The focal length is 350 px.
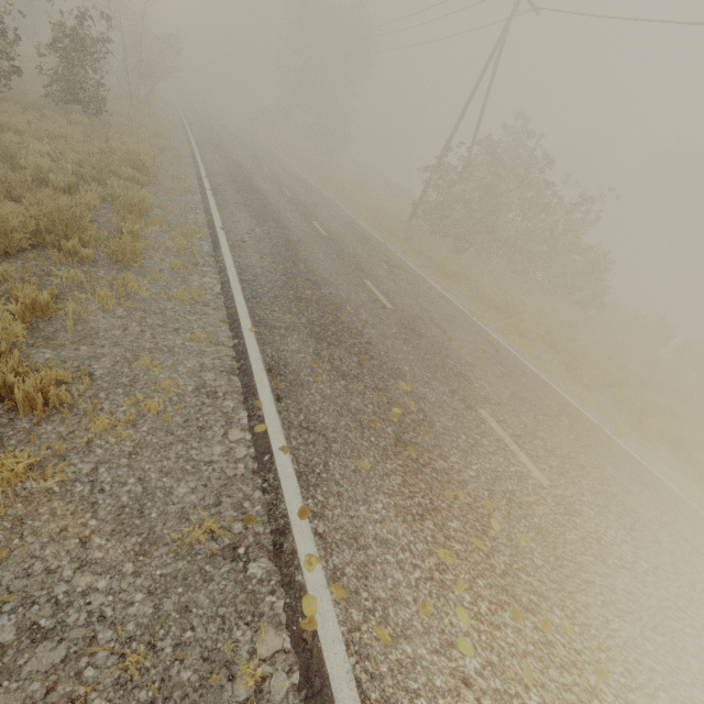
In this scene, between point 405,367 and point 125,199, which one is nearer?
point 405,367

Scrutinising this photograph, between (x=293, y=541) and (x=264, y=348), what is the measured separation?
2.97 m

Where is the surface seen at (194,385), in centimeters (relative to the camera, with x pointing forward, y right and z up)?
(444, -199, -42)

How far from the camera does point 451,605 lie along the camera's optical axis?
3.08 metres

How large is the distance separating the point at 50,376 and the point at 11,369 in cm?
34

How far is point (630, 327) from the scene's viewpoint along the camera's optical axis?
1883cm

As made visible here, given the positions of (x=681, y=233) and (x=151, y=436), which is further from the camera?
(x=681, y=233)

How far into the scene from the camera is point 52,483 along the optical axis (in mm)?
2885

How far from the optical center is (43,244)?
5805 mm

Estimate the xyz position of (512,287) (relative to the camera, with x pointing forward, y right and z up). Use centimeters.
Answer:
(1753, 797, 320)

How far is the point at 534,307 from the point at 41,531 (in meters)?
15.9

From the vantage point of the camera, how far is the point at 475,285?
1484 cm

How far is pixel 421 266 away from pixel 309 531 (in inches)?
511

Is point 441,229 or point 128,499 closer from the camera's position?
point 128,499

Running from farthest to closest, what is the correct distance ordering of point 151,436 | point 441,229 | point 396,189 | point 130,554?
point 396,189, point 441,229, point 151,436, point 130,554

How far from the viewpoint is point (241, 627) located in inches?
102

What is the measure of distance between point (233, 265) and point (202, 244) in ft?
4.38

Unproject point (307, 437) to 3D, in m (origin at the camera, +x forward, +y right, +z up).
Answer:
(4.16, -0.53, -1.01)

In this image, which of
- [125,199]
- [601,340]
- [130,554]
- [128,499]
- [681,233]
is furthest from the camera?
[681,233]

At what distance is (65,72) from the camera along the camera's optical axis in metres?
12.0
